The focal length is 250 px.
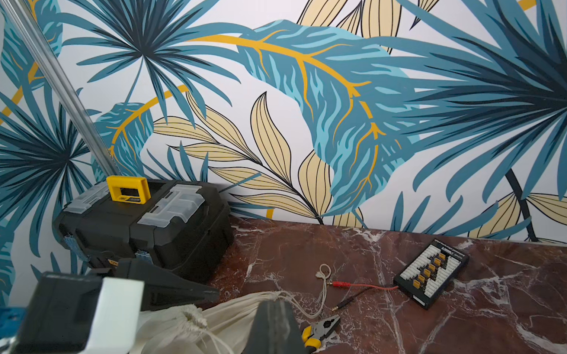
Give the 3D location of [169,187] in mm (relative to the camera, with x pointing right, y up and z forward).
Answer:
(-279, -23, 604)

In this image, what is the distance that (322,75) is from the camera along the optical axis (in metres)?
0.50

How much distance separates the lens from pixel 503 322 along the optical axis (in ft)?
1.41

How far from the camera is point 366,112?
20.18 inches

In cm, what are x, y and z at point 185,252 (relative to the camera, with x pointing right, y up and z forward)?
(-20.1, -14.4, 50.8)

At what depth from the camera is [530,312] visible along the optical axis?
0.44 m

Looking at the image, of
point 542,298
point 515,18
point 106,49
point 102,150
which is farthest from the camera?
point 102,150

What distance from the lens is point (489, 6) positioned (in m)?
0.38

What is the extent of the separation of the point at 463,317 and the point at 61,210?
0.90m

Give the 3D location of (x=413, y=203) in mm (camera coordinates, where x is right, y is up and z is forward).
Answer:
(297, -56, 588)

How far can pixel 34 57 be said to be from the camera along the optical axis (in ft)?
2.01

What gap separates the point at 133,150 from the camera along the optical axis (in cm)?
74.3

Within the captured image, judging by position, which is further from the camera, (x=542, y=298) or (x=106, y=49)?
(x=106, y=49)

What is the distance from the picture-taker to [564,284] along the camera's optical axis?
0.46 m

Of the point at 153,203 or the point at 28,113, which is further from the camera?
the point at 28,113

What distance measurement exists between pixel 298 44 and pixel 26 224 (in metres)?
0.77

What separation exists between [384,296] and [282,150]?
0.36 meters

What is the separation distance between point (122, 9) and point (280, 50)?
0.37 meters

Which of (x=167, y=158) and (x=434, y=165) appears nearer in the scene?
(x=434, y=165)

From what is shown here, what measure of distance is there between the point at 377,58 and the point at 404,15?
0.07 m

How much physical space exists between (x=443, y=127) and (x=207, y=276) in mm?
578

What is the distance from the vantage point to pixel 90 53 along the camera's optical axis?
606mm

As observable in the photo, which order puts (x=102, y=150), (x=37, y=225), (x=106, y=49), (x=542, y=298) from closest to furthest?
(x=542, y=298) → (x=106, y=49) → (x=37, y=225) → (x=102, y=150)
